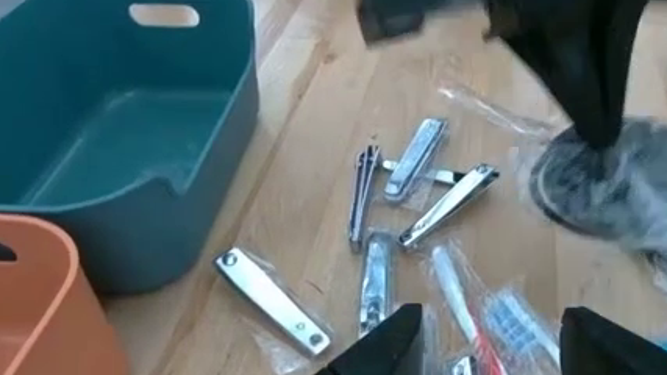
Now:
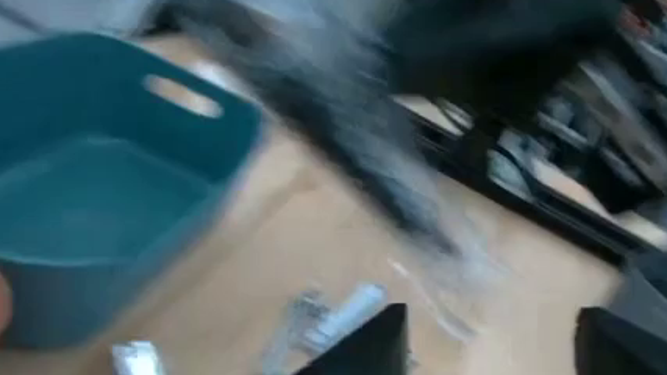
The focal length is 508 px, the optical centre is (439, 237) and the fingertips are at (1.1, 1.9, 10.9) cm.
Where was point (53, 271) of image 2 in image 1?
[110, 209]
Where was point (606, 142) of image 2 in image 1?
out of view
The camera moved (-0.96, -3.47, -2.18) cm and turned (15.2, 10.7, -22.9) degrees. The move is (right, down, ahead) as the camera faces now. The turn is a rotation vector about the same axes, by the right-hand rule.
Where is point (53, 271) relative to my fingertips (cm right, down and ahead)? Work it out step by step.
In image 1: (110, 209)
Lens distortion: small
Without the rotation = (110, 209) rotated by (-15.2, -10.7, 22.9) degrees = (-20, 182)
Disparity in y = 182 - 271 = -89 px
Pixels from centre = 182 - 237 = -55 px
Depth = (focal length * move down - pixels from centre * move ahead) / disparity = (508 * (-3.47) - (-55) * (-2.18)) / (-89) = (-1762.76 - 119.9) / (-89) = -1882.66 / (-89) = 21.2 cm
Right of the camera ≈ -16.3 cm
Down from the camera ≈ 1.4 cm
From the fingertips = (right, down, depth) - fingertips = (-16.3, 1.4, 21.2) - (1.1, 1.9, 10.9) = (-17.4, -0.5, 10.3) cm
Is that point where the fingertips would close? no
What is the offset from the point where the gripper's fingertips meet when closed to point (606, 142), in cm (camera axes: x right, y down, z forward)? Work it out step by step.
In image 1: out of view, so can't triangulate
Depth ≈ 19.1 cm
Right of the camera = (x - centre x) * depth / focal length = (606 - 439) * 19.1 / 508 = 6.3 cm
Down from the camera = (y - centre y) * depth / focal length = (142 - 237) * 19.1 / 508 = -3.6 cm
From the fingertips = (right, down, depth) - fingertips = (6.3, -3.6, 19.1) - (1.1, 1.9, 10.9) = (5.2, -5.5, 8.2) cm
Is that point where the fingertips would close? no
